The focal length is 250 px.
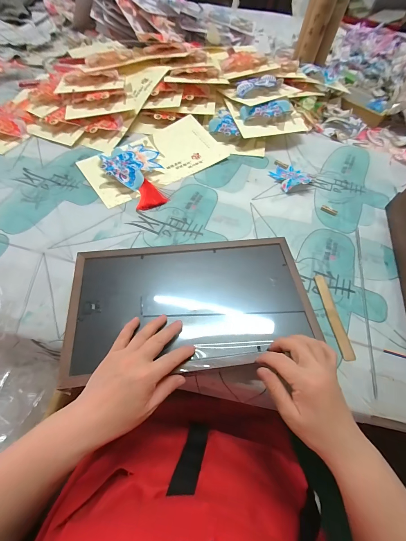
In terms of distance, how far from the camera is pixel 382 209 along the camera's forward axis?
1.870 ft

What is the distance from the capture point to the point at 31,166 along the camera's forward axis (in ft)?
1.884

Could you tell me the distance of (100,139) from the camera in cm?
63.0

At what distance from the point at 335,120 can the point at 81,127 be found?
2.342 ft

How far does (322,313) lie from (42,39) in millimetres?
1337

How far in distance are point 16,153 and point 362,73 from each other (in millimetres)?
1220

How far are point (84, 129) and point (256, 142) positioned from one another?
17.31 inches

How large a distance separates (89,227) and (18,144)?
0.357 metres

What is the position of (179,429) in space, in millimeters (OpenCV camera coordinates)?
(-44, 290, 451)

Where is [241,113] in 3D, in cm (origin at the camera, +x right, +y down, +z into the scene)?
(10.2, -41.6, 65.8)

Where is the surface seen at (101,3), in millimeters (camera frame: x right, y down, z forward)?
(-357, -942, 874)

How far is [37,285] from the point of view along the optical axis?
411 mm

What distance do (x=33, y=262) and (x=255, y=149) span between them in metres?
0.568

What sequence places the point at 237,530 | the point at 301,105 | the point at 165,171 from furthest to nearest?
the point at 301,105 > the point at 165,171 > the point at 237,530

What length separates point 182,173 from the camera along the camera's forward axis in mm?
584

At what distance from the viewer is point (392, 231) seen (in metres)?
0.517

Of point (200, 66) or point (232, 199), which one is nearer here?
point (232, 199)

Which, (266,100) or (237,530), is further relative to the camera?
(266,100)

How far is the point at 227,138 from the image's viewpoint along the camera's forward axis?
2.143ft

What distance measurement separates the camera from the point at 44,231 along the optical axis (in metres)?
0.468

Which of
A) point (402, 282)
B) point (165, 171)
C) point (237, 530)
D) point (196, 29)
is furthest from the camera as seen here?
point (196, 29)

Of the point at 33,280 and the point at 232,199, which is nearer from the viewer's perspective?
the point at 33,280

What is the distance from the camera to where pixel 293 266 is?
1.328 feet
